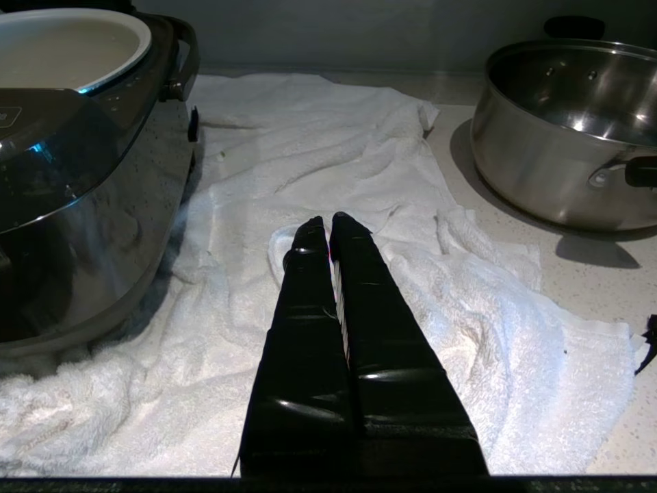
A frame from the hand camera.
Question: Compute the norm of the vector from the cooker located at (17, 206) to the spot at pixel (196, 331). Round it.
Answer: 0.16 metres

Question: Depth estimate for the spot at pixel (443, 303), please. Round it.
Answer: 0.34 metres

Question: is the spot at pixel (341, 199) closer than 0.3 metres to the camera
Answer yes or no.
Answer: no

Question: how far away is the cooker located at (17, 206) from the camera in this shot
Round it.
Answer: 0.21 metres

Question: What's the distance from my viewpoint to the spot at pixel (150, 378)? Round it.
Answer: 0.31 metres

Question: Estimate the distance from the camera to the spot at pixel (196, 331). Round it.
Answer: 0.34 metres

